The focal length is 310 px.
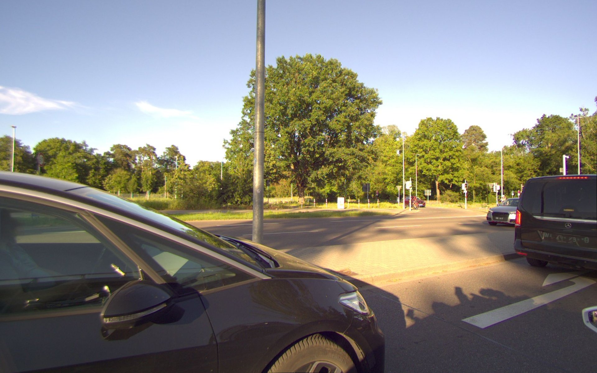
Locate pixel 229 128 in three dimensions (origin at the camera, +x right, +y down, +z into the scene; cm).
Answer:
(-1050, -850, 4526)

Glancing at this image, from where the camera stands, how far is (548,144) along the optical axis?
252 ft

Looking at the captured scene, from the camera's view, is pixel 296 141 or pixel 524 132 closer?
pixel 296 141

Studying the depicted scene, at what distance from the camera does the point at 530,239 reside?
19.2 ft

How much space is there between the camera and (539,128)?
77263 mm

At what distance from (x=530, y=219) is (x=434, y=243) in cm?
240

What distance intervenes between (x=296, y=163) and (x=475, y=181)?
2052 inches

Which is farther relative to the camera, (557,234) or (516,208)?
(516,208)

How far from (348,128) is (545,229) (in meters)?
33.1

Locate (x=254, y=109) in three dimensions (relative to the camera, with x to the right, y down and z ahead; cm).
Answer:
(-81, -133, 530)

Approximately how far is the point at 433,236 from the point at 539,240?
3536 millimetres

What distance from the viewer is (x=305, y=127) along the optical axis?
3815 centimetres

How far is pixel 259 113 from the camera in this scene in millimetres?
5391

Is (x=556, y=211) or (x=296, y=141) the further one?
(x=296, y=141)

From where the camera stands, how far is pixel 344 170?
161 ft

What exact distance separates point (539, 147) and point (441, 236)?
8686cm

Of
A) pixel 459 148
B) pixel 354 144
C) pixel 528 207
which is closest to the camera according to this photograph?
pixel 528 207

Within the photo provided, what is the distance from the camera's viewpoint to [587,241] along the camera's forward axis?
5172mm

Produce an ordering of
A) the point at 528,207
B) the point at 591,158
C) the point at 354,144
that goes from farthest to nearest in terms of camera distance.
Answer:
the point at 591,158
the point at 354,144
the point at 528,207

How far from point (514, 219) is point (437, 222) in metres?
9.28

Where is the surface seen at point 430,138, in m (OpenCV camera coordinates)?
(32.18, -12.10, 76.10)

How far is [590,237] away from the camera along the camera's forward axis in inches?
202

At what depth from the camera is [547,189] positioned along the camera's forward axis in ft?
18.4
